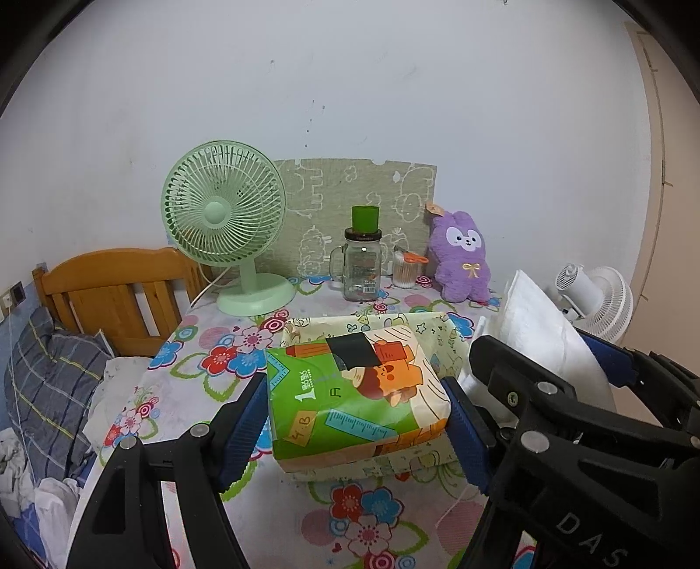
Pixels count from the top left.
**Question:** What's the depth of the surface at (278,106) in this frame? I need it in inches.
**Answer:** I'd estimate 18.0 inches.

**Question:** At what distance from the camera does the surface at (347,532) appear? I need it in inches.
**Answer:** Approximately 7.0 inches.

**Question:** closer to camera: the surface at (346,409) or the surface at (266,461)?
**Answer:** It looks like the surface at (346,409) is nearer.

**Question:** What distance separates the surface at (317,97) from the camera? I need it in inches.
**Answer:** About 18.0 inches.

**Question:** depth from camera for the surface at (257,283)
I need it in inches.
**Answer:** The depth is 22.2 inches.

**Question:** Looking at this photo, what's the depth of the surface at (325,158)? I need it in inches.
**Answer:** The camera is 21.0 inches from the surface at (325,158).

